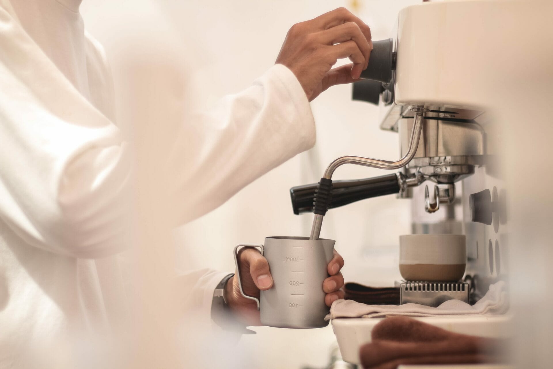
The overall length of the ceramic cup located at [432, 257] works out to 8.8 centimeters.
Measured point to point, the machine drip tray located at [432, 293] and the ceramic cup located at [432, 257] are 4.6 centimeters apart.
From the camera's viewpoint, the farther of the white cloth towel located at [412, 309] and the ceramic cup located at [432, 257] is the ceramic cup.
